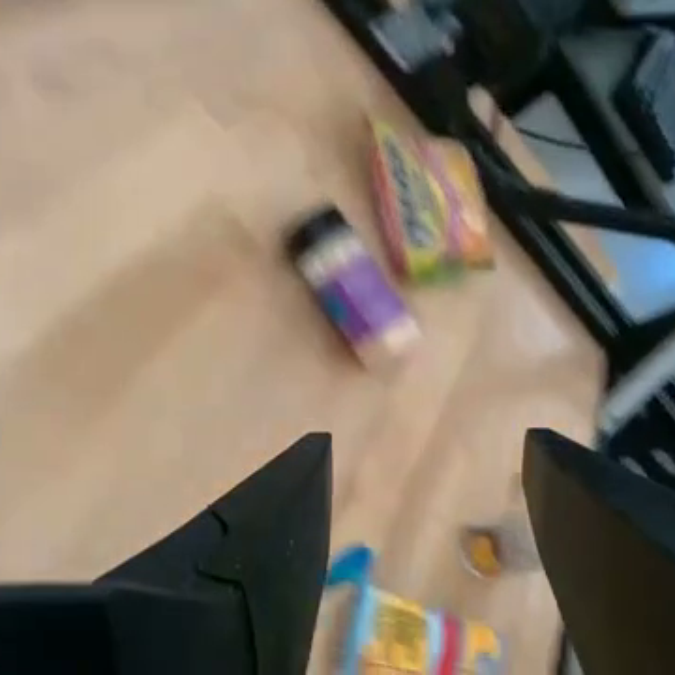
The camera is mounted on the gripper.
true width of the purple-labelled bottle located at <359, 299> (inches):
1.8
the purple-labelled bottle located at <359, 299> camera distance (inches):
15.9
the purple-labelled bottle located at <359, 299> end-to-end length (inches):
4.3
